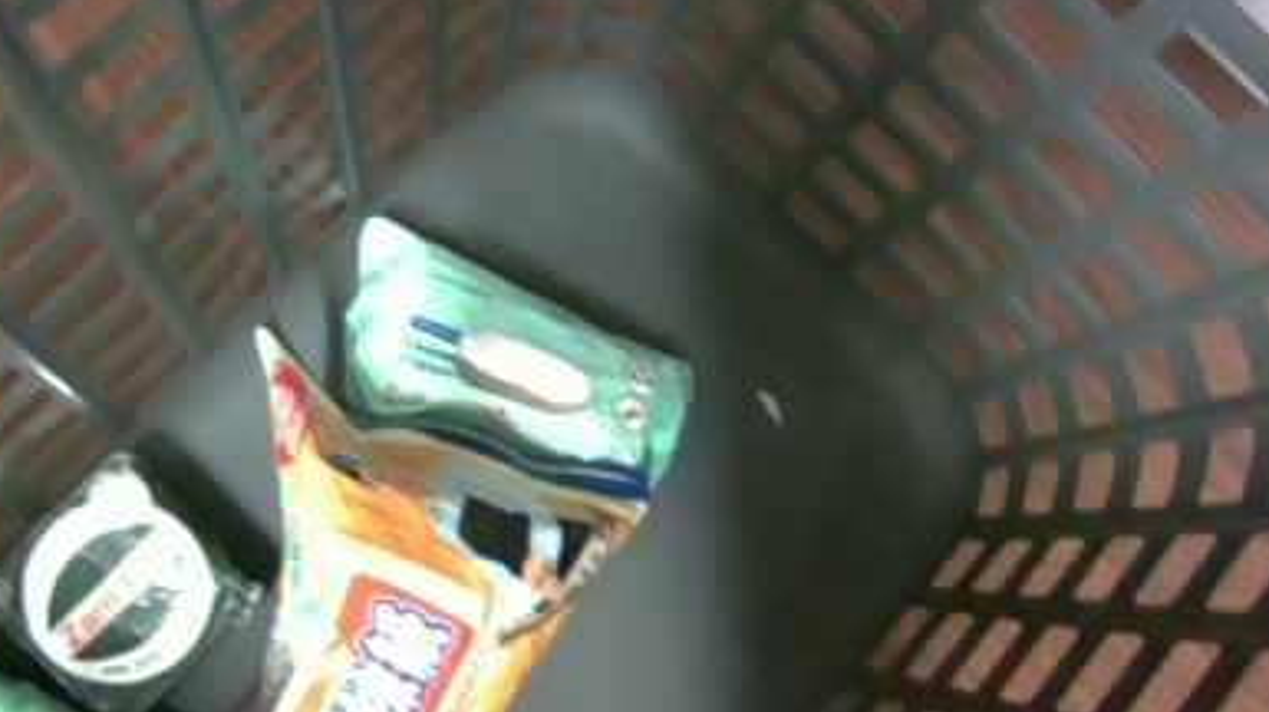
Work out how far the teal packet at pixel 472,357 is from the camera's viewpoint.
around 0.337 m
